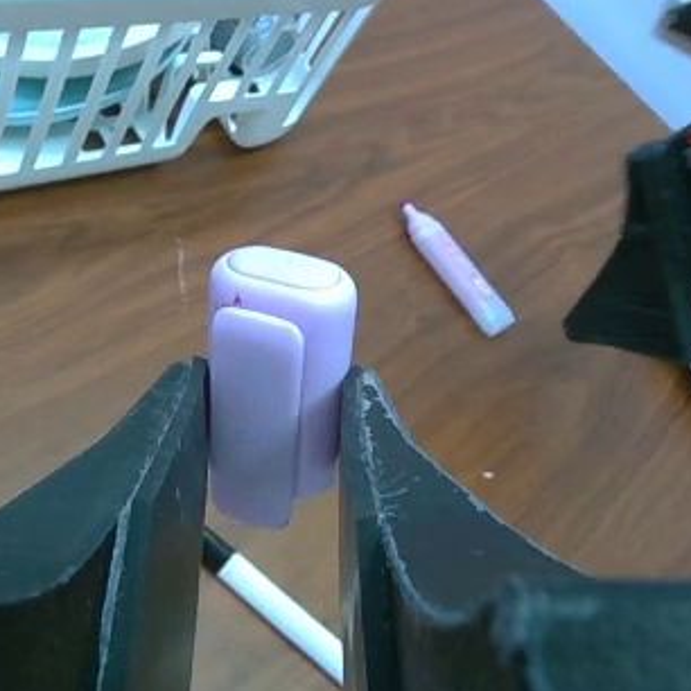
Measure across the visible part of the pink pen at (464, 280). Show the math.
True span ~ 9.8 cm
Edges: (404, 205), (503, 328)
Span in pixels = sqrt((503 - 404)**2 + (328 - 205)**2) = 158 px
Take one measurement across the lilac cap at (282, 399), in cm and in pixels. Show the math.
True span ~ 4.6 cm
Edges: (282, 251), (282, 525)
Span in pixels = 525 - 251 = 274 px
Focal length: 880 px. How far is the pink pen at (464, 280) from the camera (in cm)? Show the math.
Depth = focal length * true span / span in pixels = 880 * 9.8 / 158 = 54.6 cm
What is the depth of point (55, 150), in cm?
43.5
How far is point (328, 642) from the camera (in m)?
0.37
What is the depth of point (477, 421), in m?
0.48
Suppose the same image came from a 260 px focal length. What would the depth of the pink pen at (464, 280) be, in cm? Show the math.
Depth = focal length * true span / span in pixels = 260 * 9.8 / 158 = 16.1 cm
